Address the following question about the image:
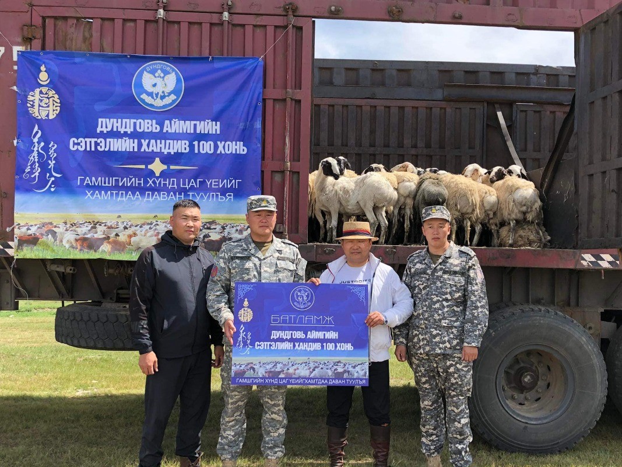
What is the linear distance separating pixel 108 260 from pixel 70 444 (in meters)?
1.67

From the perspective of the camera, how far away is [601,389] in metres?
4.75

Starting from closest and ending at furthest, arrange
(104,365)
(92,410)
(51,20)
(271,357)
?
(271,357) < (51,20) < (92,410) < (104,365)

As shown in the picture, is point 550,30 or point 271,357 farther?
point 550,30

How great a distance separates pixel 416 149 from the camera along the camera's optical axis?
8094 millimetres

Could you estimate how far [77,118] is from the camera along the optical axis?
4.74m

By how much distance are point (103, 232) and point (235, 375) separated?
1.83 m

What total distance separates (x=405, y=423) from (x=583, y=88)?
3.73 metres

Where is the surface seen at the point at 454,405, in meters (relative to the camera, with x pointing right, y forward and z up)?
(1.03, 4.02, -1.24)

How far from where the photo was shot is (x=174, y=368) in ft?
12.9

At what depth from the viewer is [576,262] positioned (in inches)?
190

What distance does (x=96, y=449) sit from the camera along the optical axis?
4.78 meters

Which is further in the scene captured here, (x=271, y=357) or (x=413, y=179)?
(x=413, y=179)

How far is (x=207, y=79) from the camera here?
4824 mm

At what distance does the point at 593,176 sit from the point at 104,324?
4541mm

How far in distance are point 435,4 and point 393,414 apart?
419 cm

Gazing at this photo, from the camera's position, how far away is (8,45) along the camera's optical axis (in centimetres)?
478

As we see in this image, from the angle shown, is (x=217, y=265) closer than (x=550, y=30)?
Yes

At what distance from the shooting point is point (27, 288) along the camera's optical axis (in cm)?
502

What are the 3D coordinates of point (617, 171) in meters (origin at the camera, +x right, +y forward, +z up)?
(2.66, 4.83, 0.54)

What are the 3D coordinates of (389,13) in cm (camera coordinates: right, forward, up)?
(71, 499, 197)

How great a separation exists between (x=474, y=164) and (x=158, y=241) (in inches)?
159

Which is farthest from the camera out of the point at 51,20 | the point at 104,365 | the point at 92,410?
the point at 104,365
